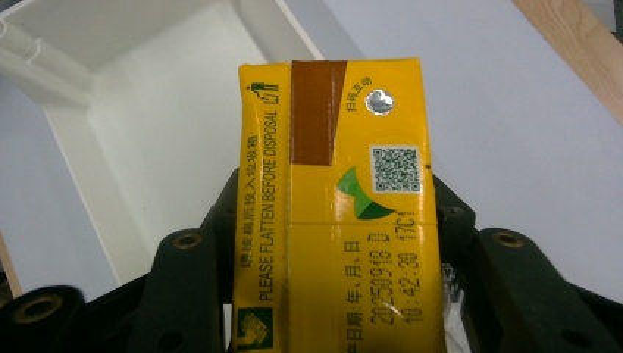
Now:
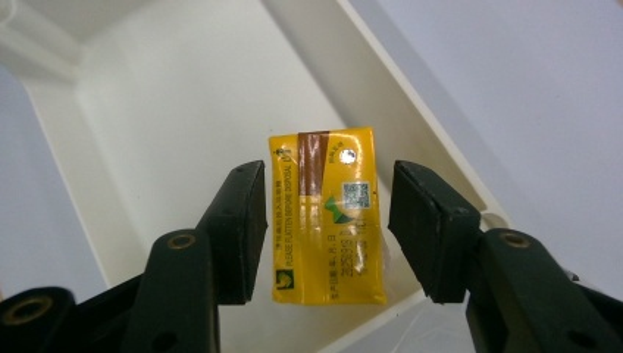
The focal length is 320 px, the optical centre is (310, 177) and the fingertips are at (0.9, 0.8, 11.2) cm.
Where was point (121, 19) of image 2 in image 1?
[128, 51]
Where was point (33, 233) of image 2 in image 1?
[50, 240]
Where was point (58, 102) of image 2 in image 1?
[72, 124]
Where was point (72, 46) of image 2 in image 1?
[85, 75]
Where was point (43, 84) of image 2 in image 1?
[60, 110]
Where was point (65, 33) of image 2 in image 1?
[79, 64]
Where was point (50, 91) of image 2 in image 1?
[66, 116]
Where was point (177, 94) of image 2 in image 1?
[177, 116]
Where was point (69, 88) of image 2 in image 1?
[83, 113]
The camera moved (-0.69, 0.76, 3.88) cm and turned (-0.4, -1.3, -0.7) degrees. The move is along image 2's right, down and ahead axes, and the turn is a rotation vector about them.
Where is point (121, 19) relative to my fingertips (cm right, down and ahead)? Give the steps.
Same point in image 1: (128, 51)
Lens distortion: small
With the camera's turn undone = (128, 51) rotated by (0.4, 1.3, 0.7) degrees = (139, 48)
Shift in y = 48 − 19 = 29 px
Pixels from centre = 48 − 177 = -129 px
Depth = (focal length × move down − pixels from centre × move ahead) ÷ shift = (320 × 0.76 − (-129) × 3.88) ÷ 29 = (243.2 − (-500.52)) ÷ 29 = 743.72 ÷ 29 = 25.6 cm
Right of the camera ≈ -15.3 cm
Down from the camera ≈ -12.8 cm
Offset = (right, down, depth) − fingertips = (-15.3, -12.8, 25.6) − (0.9, 0.8, 11.2) = (-16.2, -13.6, 14.4) cm
Is that point where the fingertips would close? no
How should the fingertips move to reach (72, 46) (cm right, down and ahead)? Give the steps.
Same point in image 1: (85, 75)
Lens distortion: small
With the camera's turn undone = (85, 75) rotated by (0.4, 1.3, 0.7) degrees = (96, 71)
Shift in y = 71 − 46 = 25 px
Pixels from centre = 71 − 177 = -106 px
Depth = (focal length × move down − pixels from centre × move ahead) ÷ shift = (320 × 0.76 − (-106) × 3.88) ÷ 25 = (243.2 − (-411.28)) ÷ 25 = 654.48 ÷ 25 = 26.2 cm
Right of the camera ≈ -19.7 cm
Down from the camera ≈ -10.8 cm
Offset = (right, down, depth) − fingertips = (-19.7, -10.8, 26.2) − (0.9, 0.8, 11.2) = (-20.6, -11.6, 15.0) cm
Is that point where the fingertips would close? no
